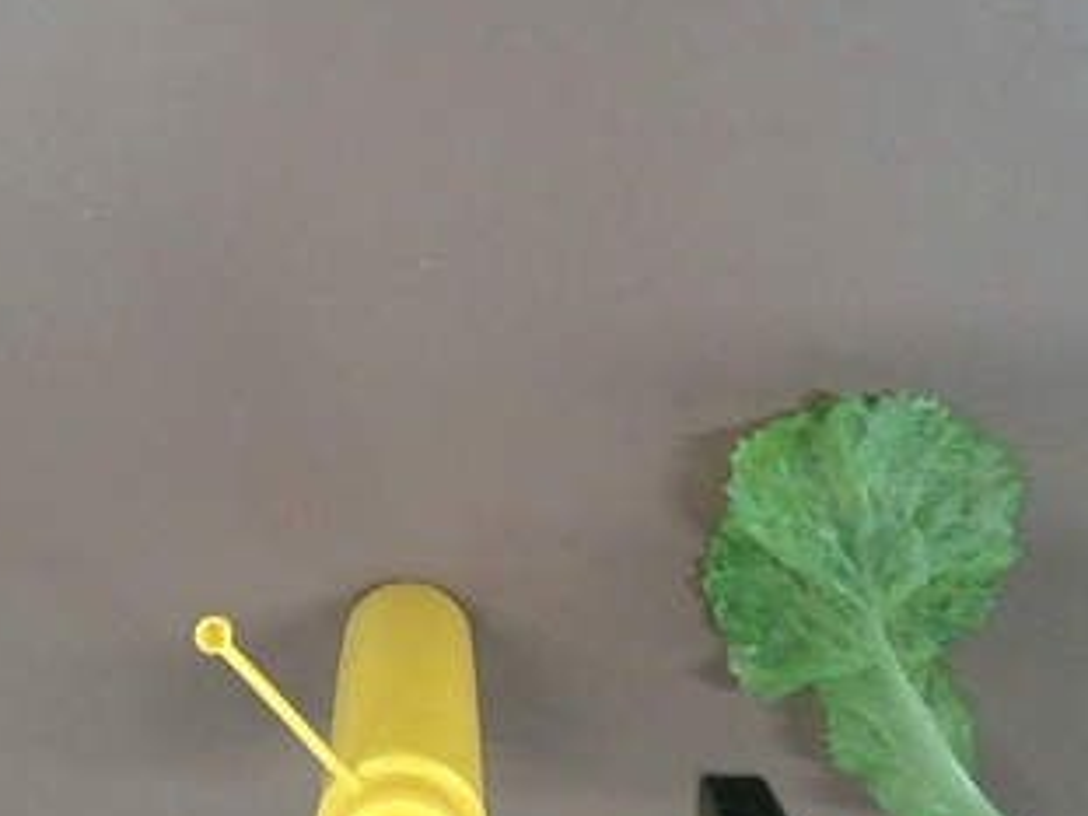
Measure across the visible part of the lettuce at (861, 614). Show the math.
True size: about 13.8 cm
Opposite edges: (859, 776), (866, 398)
Apparent size = sqrt((866 - 859)^2 + (776 - 398)^2) = 378 px
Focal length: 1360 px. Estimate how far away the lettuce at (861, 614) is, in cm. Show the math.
Depth = focal length * true size / apparent size = 1360 * 13.8 / 378 = 49.7 cm
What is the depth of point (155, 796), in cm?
52.1
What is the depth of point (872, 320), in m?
0.486
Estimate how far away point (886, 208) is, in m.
0.480
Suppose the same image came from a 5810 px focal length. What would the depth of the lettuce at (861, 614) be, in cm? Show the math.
Depth = focal length * true size / apparent size = 5810 * 13.8 / 378 = 212.1 cm
